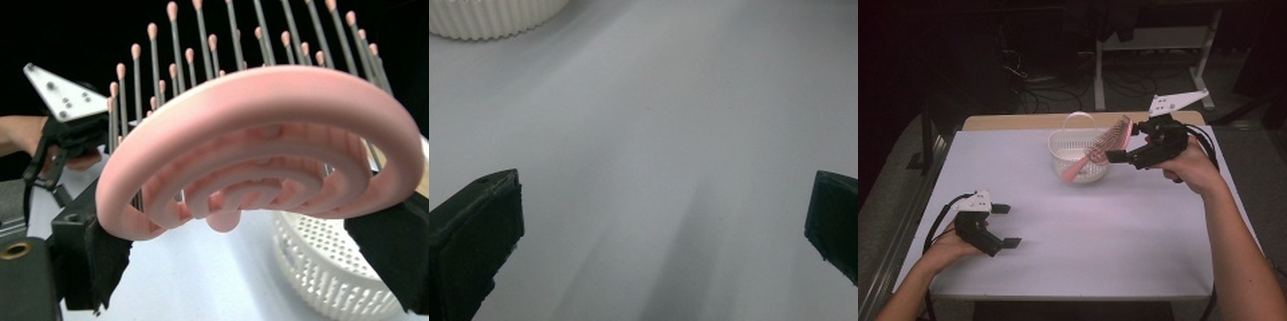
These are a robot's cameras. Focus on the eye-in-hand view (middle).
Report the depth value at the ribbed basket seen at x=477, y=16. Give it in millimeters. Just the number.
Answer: 198
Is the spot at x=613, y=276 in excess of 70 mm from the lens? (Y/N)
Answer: Y.
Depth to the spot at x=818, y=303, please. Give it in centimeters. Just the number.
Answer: 14.0
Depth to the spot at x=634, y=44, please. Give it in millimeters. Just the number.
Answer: 244
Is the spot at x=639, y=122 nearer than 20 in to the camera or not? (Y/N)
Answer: Y.
